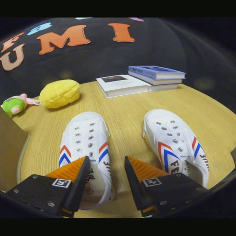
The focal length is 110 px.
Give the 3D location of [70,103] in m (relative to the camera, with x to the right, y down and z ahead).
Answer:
(-0.169, -0.063, 0.355)

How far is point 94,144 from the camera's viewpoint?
0.510 ft

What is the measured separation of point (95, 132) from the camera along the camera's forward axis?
175 mm

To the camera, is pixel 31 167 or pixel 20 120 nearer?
pixel 31 167

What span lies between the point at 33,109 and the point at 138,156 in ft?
1.587

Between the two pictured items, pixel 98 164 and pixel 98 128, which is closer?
pixel 98 164

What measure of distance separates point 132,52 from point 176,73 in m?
0.453

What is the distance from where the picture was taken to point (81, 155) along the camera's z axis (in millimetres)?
140

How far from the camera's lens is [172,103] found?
304 millimetres

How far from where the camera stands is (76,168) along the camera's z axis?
0.100 metres

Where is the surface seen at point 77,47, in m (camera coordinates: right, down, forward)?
(-0.252, -0.538, 0.528)

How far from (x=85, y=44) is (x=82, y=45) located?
0.020 meters

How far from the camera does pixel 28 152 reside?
0.178 metres

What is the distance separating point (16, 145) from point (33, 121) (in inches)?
6.14

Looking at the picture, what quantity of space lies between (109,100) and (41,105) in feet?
1.058

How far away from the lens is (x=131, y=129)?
226 mm

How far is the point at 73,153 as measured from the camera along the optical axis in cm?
14.3

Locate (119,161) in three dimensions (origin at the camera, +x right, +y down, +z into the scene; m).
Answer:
(0.004, 0.082, 0.164)

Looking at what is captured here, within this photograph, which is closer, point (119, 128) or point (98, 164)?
point (98, 164)

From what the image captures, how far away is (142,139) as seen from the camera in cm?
20.1

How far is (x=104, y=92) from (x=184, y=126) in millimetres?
319

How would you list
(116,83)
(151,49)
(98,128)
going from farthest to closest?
(151,49) > (116,83) > (98,128)

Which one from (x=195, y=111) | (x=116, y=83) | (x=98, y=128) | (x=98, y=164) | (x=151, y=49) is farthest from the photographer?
(x=151, y=49)
